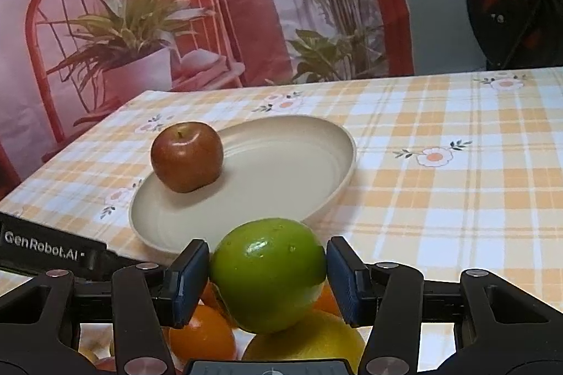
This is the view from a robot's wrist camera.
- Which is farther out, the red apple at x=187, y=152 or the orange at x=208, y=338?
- the red apple
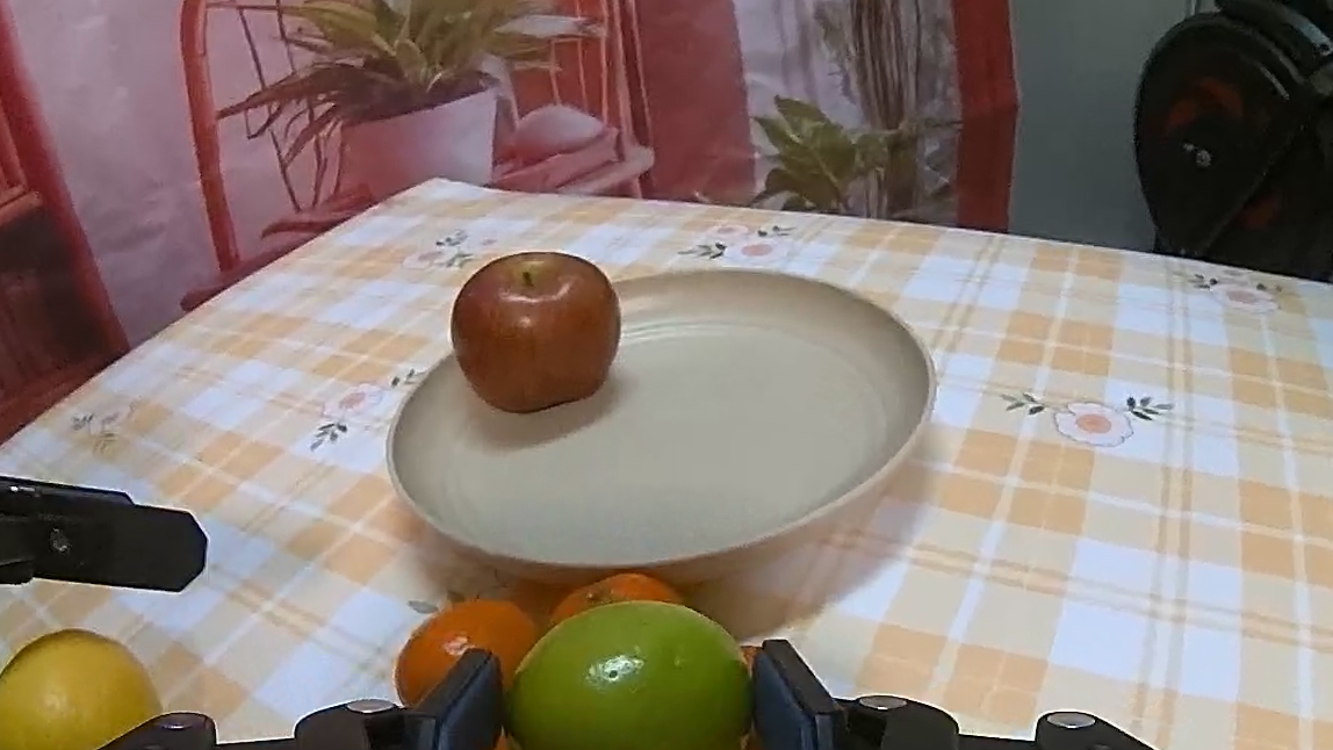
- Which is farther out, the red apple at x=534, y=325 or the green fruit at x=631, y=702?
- the red apple
